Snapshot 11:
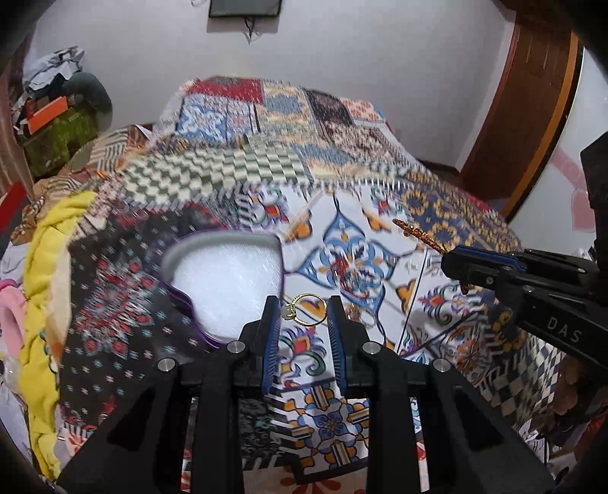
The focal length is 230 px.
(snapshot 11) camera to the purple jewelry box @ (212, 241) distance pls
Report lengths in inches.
It's 7.0 inches away.

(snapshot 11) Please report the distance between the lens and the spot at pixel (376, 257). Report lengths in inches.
About 9.5 inches.

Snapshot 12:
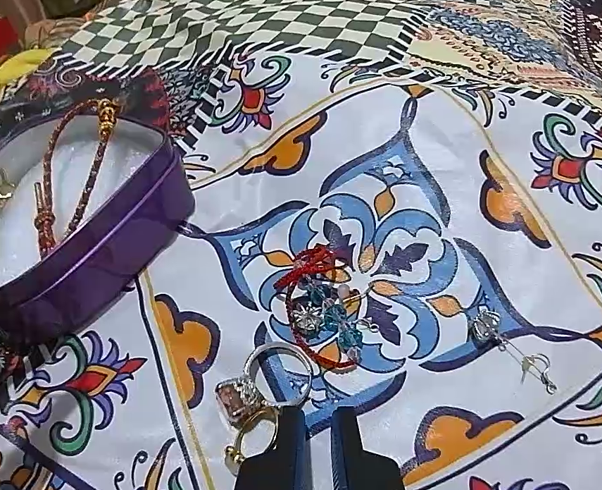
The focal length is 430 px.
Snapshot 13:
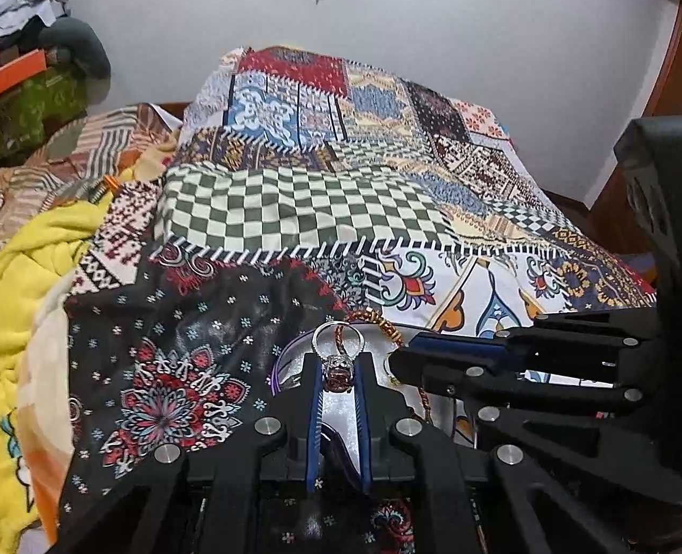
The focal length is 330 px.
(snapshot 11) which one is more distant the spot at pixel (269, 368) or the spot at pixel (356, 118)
The spot at pixel (356, 118), by depth.

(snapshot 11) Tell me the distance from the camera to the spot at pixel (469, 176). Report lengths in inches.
I'd say 68.8 inches.

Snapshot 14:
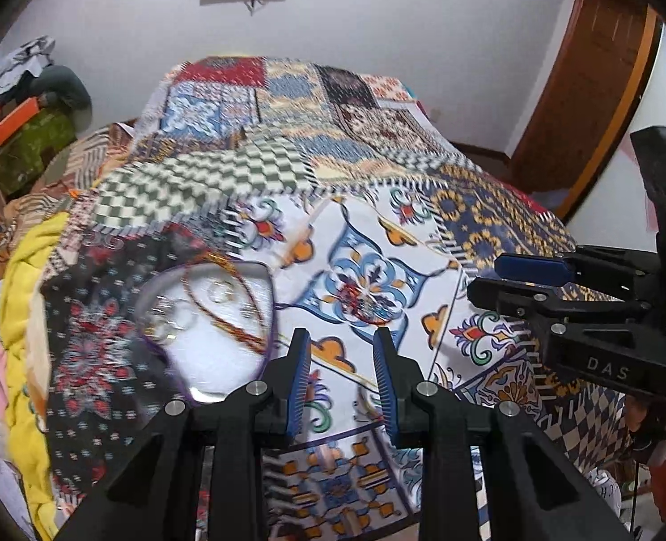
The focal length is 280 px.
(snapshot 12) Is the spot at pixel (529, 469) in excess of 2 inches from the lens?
Yes.

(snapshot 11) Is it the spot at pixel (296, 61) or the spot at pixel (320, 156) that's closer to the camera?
I'd say the spot at pixel (320, 156).

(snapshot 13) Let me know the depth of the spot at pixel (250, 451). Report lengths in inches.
The spot at pixel (250, 451) sits about 2.7 inches away.

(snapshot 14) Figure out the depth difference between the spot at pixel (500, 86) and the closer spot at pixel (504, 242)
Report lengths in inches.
Something like 44.2 inches.

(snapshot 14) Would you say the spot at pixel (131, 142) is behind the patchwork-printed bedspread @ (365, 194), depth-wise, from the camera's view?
Yes.

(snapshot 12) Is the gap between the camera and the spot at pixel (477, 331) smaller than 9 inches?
Yes.

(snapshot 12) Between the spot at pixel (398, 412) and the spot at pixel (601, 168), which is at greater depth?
Probably the spot at pixel (601, 168).

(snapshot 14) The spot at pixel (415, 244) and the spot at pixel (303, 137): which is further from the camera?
I'd go with the spot at pixel (303, 137).

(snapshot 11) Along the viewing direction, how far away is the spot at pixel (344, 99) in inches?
The depth is 29.2 inches.

